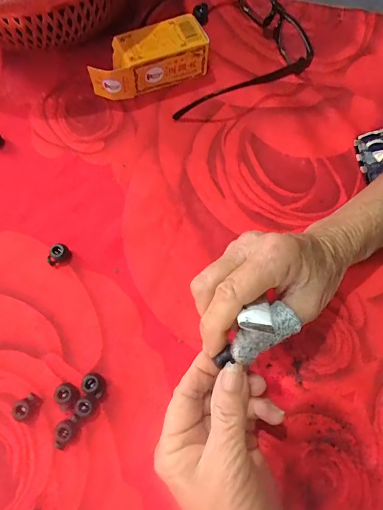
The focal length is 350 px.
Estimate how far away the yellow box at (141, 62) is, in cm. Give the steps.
Endpoints: (89, 77), (209, 39)
Physical size: about 12.0 cm
Size in pixels = sqrt((209 - 89)^2 + (77 - 39)^2) = 126 px
Distance = focal length * physical size / size in pixels = 350 * 12.0 / 126 = 33.3 cm
